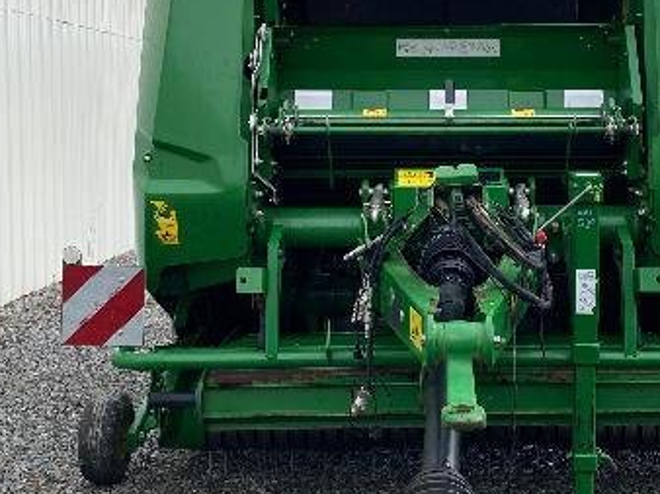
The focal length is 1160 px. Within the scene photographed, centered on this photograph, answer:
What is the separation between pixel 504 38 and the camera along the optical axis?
16.7 feet

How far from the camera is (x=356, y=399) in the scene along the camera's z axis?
425 cm

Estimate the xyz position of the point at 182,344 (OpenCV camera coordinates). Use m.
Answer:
(-0.62, 0.41, 5.08)

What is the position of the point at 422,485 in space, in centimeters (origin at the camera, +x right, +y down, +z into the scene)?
(26, 65, 323)

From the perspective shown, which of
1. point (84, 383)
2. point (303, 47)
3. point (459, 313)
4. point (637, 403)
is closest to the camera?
point (459, 313)

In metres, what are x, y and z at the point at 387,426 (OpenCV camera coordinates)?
(0.22, 0.67, 4.38)

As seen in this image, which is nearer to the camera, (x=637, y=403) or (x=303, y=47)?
(x=637, y=403)

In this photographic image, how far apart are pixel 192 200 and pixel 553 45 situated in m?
1.79

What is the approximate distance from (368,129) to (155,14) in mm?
975

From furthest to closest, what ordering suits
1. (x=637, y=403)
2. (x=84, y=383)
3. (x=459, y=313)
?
(x=84, y=383) > (x=637, y=403) > (x=459, y=313)

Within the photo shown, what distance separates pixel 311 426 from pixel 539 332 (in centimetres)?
94

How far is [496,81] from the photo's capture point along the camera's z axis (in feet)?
16.6

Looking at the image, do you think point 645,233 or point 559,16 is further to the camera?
point 559,16

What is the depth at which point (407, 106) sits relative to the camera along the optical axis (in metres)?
4.96

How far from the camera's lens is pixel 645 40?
4507 millimetres

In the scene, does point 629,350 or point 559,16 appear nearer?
point 629,350

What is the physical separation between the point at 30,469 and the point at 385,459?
1544mm

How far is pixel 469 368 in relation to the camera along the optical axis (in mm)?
3399

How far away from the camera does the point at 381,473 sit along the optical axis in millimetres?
5008

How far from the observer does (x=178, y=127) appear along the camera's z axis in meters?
4.51

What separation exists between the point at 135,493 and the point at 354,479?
0.89 meters

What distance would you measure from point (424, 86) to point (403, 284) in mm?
1447

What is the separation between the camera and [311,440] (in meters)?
4.60
